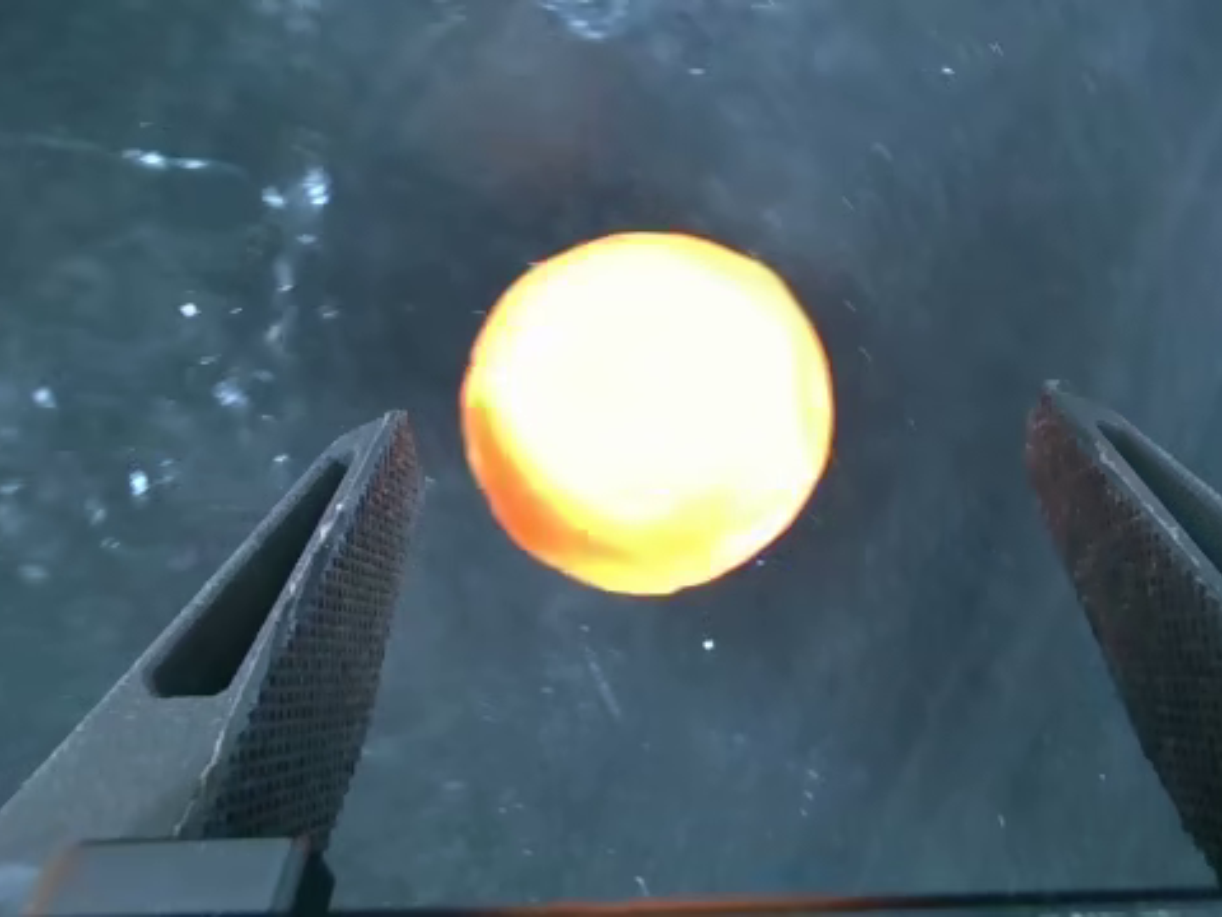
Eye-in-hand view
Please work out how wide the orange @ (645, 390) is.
It's about 2.5 in across.
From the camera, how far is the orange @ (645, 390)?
Its depth is about 5.1 in.
